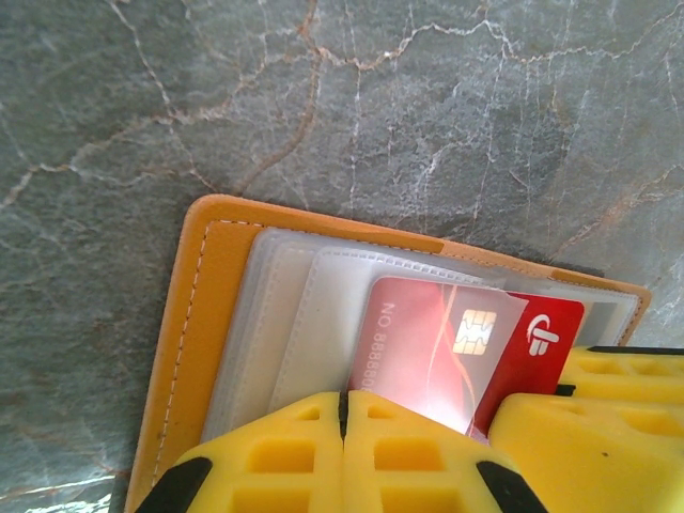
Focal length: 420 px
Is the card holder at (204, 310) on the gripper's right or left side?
Left.
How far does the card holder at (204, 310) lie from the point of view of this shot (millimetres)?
72 millimetres.
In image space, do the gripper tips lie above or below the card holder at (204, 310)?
Below.
